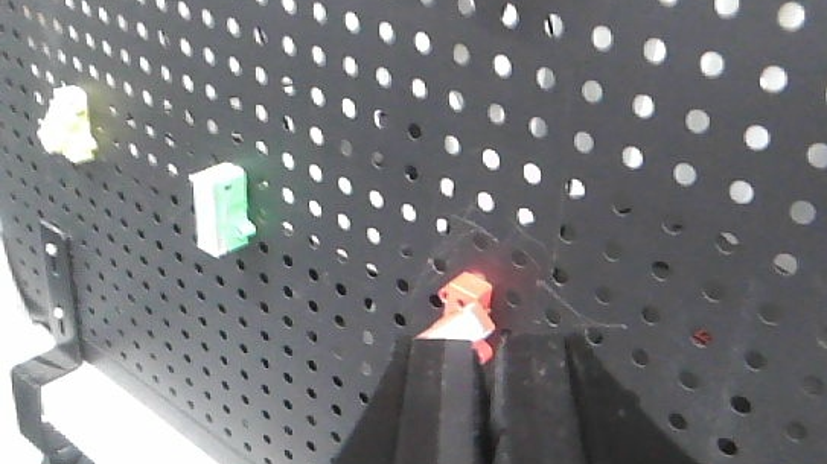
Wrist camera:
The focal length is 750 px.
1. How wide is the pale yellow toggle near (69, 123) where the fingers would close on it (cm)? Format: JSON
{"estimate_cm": 2.7}
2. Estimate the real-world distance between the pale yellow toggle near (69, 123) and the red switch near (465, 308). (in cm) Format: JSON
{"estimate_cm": 24.7}
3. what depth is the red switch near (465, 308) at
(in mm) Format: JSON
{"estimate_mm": 255}
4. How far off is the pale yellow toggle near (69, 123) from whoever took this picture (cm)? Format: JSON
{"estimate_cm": 37.8}
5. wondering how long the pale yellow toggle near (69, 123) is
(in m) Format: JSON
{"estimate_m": 0.037}
